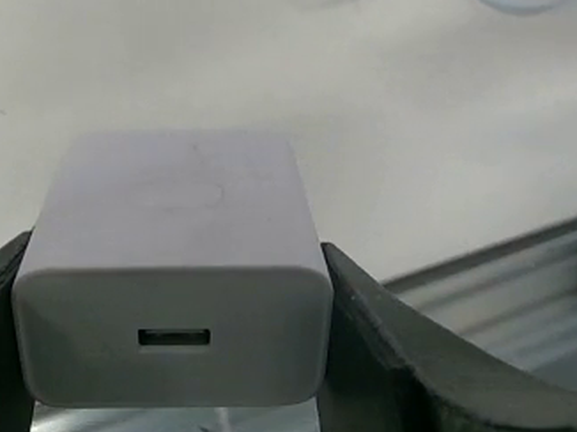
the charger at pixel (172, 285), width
5.0 cm.

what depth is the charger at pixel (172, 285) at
11.3 cm.

